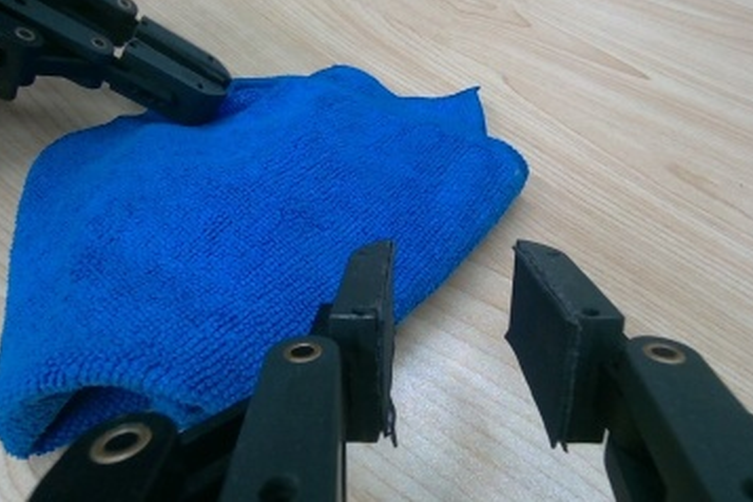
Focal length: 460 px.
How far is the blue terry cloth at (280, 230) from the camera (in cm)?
14.6
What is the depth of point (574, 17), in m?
0.266
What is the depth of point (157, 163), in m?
0.161
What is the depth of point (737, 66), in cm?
24.2
